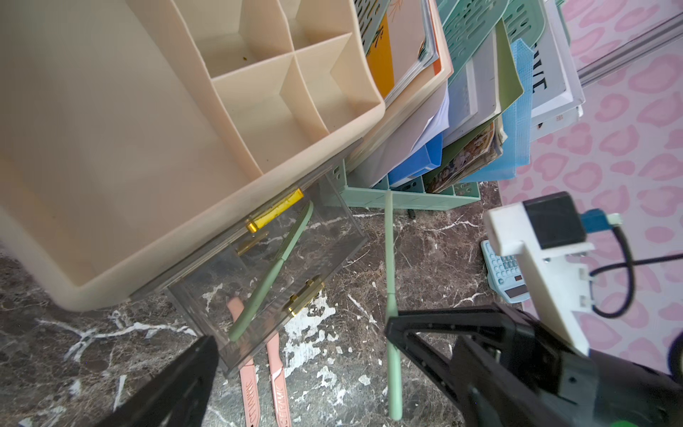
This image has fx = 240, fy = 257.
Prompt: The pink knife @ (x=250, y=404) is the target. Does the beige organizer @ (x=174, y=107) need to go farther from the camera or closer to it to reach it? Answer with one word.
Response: farther

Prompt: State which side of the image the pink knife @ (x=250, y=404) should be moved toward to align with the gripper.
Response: right

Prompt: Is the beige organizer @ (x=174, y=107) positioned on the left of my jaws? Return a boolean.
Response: True

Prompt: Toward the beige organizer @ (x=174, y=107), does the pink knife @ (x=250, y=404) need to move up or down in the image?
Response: up

